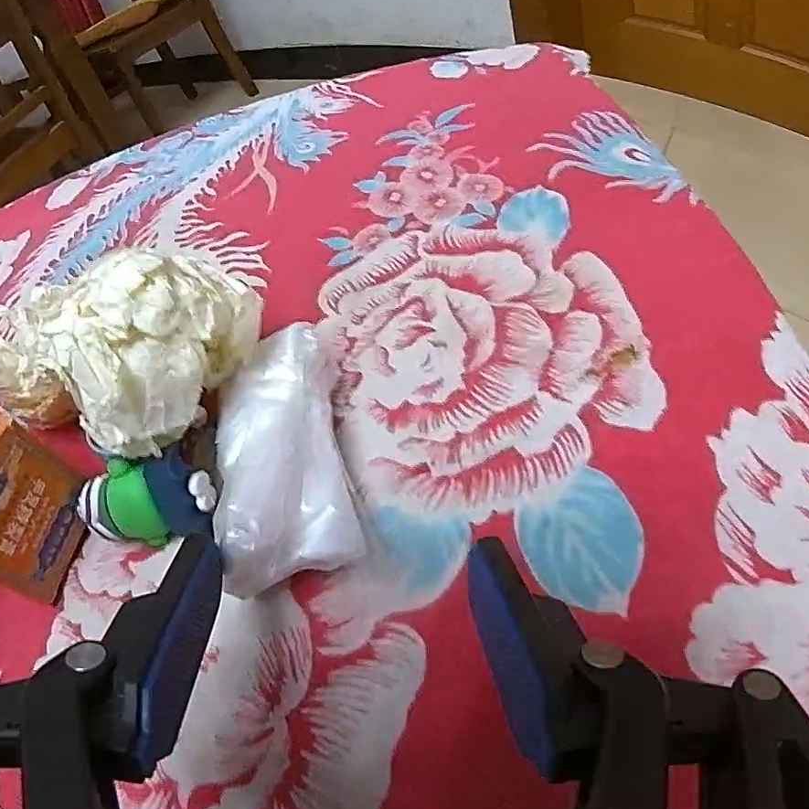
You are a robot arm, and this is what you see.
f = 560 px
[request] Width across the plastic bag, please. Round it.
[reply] About 3 centimetres.
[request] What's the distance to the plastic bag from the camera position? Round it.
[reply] About 13 centimetres.
